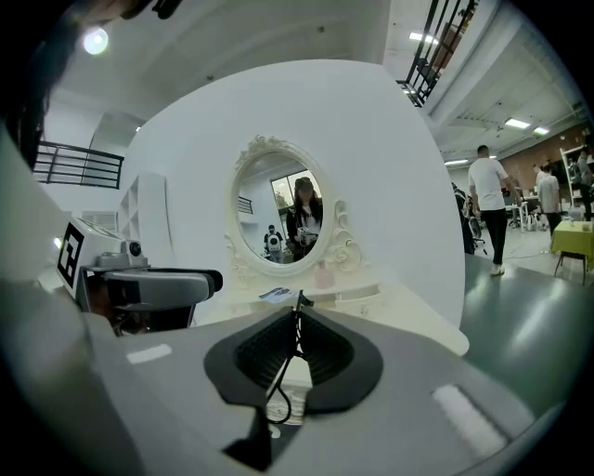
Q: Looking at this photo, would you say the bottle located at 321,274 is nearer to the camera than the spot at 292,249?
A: yes
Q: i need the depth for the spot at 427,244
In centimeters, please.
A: I'd estimate 49.4 cm.
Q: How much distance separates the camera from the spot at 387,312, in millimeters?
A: 366 mm or so.
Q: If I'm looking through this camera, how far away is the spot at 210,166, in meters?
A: 0.732 m, roughly.
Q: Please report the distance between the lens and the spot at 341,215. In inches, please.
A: Around 22.0 in.
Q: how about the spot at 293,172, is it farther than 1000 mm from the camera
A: no
